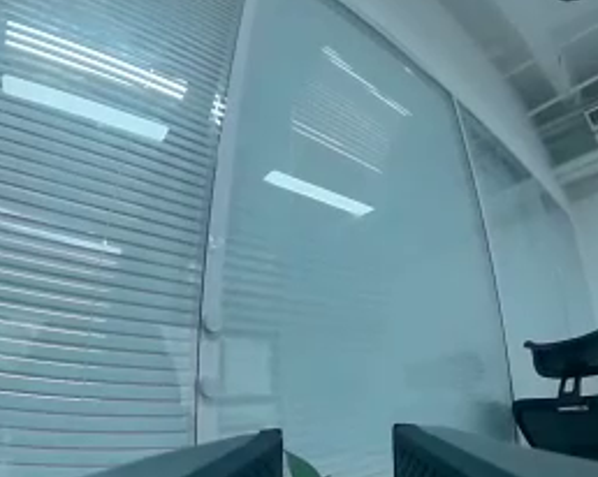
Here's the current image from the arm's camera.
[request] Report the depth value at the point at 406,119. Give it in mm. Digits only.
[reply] 1188
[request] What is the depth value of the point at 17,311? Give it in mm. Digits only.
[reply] 385
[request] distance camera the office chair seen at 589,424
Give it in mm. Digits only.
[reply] 723
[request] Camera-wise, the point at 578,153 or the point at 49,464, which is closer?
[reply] point at 49,464
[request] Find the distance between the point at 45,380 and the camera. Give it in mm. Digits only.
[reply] 377
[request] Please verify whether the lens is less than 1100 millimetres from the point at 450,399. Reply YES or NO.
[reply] YES
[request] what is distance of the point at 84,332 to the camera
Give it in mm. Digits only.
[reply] 428
